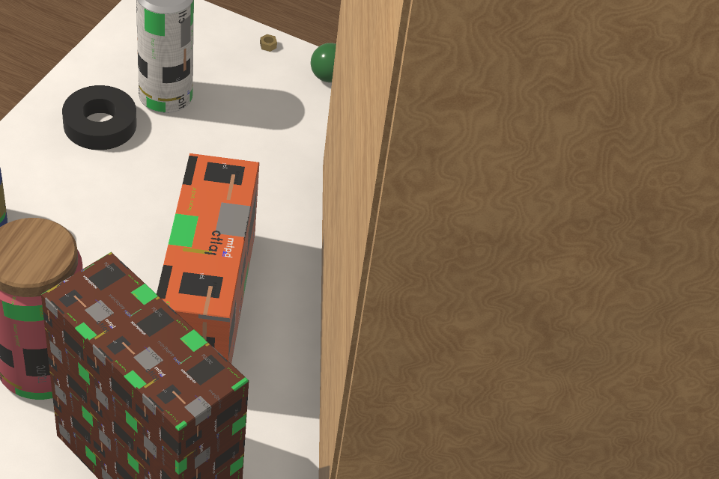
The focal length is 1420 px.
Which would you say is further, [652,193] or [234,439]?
[234,439]

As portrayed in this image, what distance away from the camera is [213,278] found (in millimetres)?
1143

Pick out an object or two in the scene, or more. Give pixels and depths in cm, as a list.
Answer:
- nut [267,40]: 148.0 cm

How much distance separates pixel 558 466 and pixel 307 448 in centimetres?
25.4

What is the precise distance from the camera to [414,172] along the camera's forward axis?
76.0 centimetres

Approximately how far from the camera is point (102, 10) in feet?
8.035

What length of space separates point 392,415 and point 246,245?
31.7 cm

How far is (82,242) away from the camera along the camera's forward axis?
4.202ft

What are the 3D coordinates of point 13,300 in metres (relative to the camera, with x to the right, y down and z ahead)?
(-0.259, 0.046, 1.067)

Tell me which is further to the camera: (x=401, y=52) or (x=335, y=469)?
(x=335, y=469)

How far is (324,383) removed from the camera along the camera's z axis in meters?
1.137

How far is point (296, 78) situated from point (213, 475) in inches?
21.22

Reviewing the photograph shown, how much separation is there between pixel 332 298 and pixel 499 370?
9.39 inches

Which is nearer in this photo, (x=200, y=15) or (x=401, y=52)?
(x=401, y=52)

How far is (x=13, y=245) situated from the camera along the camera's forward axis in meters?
1.079

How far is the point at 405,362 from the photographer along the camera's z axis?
889mm

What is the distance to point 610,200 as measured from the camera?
778 millimetres

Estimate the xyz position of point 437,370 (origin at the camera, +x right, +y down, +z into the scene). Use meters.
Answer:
(0.049, 0.082, 0.895)
